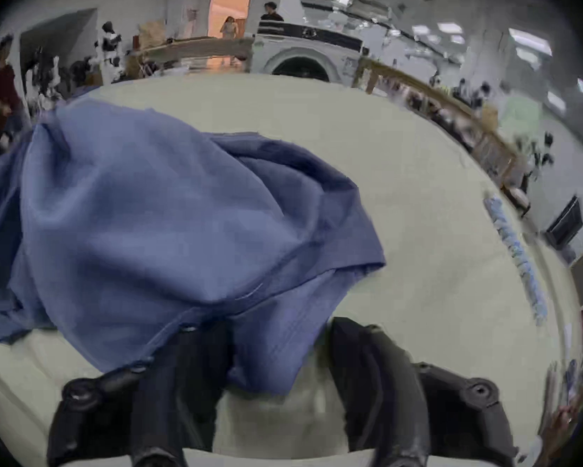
So how far away from us is the point at column 297, row 62 in this picture?
Options: 163.3 cm | 85.6 cm
85.6 cm
Tell me how far into the scene the point at column 340, row 102 sits, measured from the camera.
Options: 38.7 cm | 64.4 cm
38.7 cm
what is distance of the point at column 414, row 117 to the camera
Options: 109.8 cm | 52.6 cm
52.6 cm
What distance is there between the point at column 412, row 117 and the point at column 414, row 117?
Options: 4.9 cm | 2.7 cm | 8.9 cm | 16.3 cm
2.7 cm
Distance from camera: which is greater, the point at column 412, row 117 or the point at column 345, row 108?
Options: the point at column 345, row 108 | the point at column 412, row 117
the point at column 412, row 117
